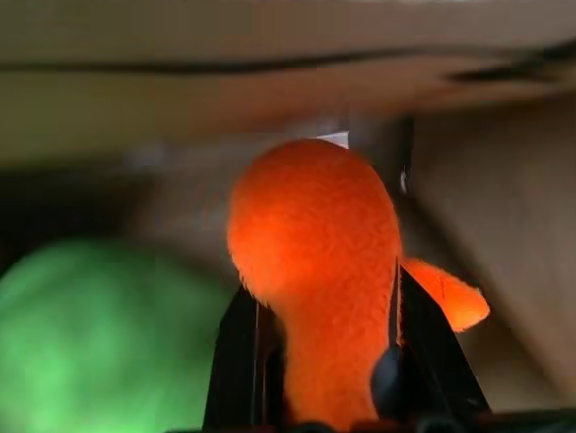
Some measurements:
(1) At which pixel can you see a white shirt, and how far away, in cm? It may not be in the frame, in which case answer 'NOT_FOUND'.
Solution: NOT_FOUND
(2) What's the camera depth reading for the point at column 266, row 323? No need to be exact.
Solution: Roughly 7 cm from the viewpoint.
